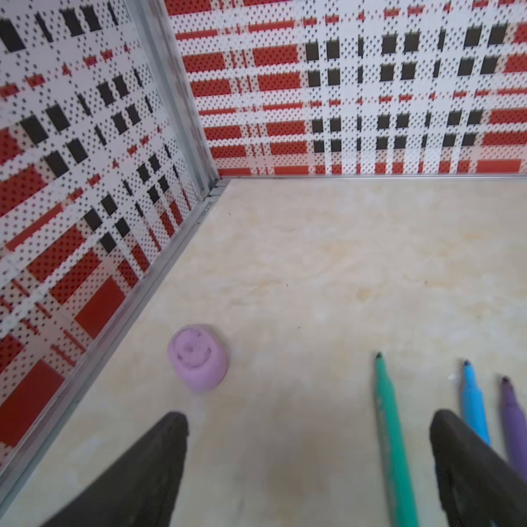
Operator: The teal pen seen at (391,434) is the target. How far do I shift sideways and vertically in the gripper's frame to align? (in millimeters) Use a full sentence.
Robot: To center the teal pen seen at (391,434) on the tool axis, the gripper moves 62 mm right and 113 mm down.
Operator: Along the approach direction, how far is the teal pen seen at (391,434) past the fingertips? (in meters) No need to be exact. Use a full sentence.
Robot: The approach-axis offset between the TCP and the teal pen seen at (391,434) is 0.08 m.
